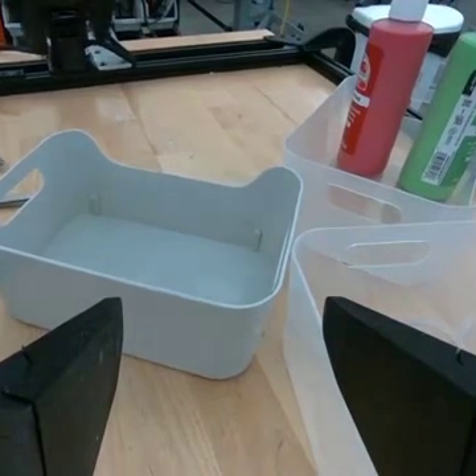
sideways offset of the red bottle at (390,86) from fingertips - Right by 0.170 metres
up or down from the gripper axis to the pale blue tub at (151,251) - Down
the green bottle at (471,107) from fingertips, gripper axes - Right by 0.220 metres, up by 0.036 metres and forward by 0.259 metres
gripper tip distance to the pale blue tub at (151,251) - 0.243 metres
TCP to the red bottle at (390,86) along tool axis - 0.296 metres
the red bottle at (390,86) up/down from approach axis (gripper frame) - Up by 0.051 metres
